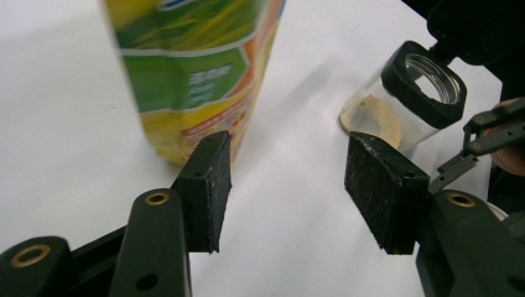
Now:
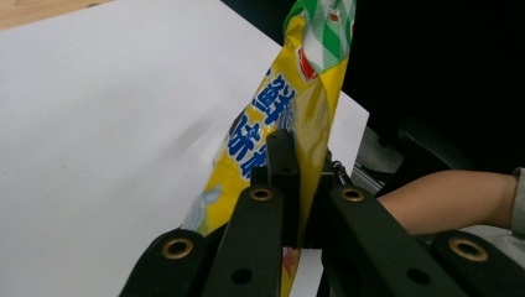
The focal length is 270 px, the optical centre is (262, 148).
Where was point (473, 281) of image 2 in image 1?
on the gripper
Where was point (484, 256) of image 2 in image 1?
on the gripper
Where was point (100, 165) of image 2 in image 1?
hidden
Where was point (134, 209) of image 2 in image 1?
[256, 168]
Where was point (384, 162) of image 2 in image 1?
hidden
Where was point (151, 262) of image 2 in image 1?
on the gripper
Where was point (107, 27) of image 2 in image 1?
out of view
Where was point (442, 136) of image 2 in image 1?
out of view
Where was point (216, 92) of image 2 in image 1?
[331, 38]
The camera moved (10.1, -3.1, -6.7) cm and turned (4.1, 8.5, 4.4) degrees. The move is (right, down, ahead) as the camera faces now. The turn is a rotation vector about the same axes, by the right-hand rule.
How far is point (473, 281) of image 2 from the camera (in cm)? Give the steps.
In image 1: it moves with the camera, so can't triangulate
Depth by eye ≈ 5.0 cm
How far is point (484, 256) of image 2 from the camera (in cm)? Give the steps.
In image 1: it moves with the camera, so can't triangulate
Depth by eye ≈ 5.6 cm
